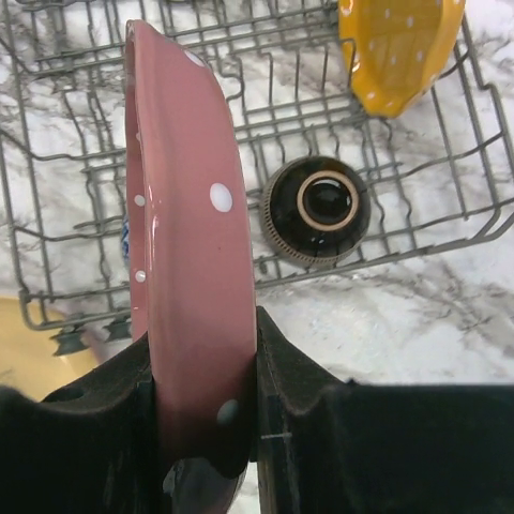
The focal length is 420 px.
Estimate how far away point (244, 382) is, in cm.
9.7
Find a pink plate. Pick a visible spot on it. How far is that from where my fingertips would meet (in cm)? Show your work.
Where the fingertips would meet: pixel (220, 315), depth ≈ 14.9 cm
Pink plate: pixel (189, 230), depth ≈ 8.6 cm
Ahead = object depth - fingertip depth = 8.6 - 14.9 = -6.3 cm
Right of the fingertips ≈ -0.4 cm
Down from the fingertips ≈ -2.5 cm
Total distance = √(ahead² + right² + down²) = √((-6.3)² + (-0.4)² + (-2.5)²) = 6.8 cm
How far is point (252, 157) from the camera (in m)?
0.445
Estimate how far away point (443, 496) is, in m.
0.029
